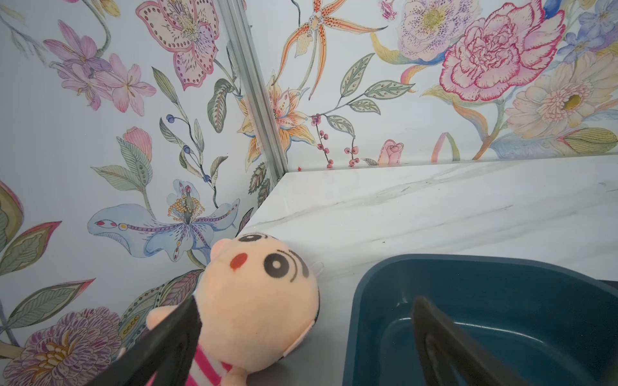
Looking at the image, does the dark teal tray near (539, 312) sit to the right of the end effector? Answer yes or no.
Yes.
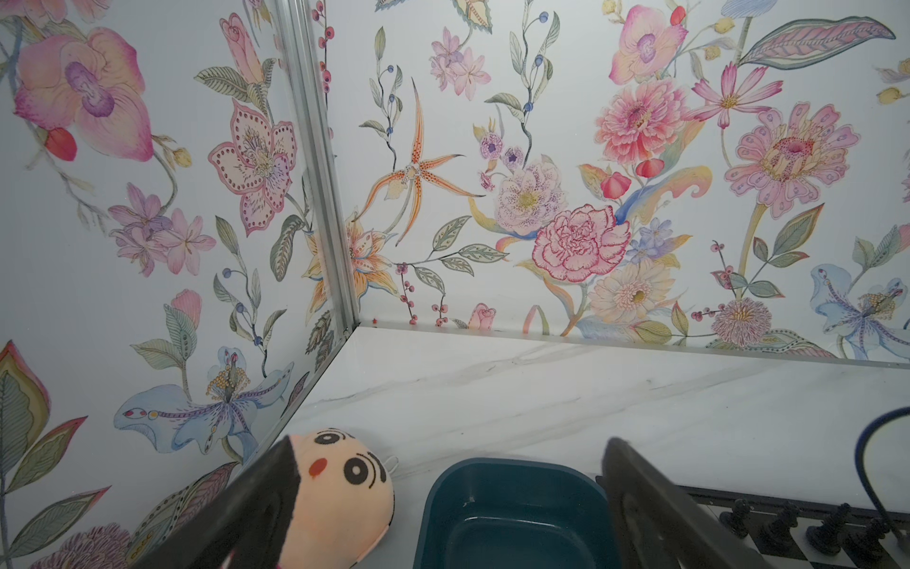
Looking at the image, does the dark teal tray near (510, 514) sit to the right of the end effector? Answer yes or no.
Yes.
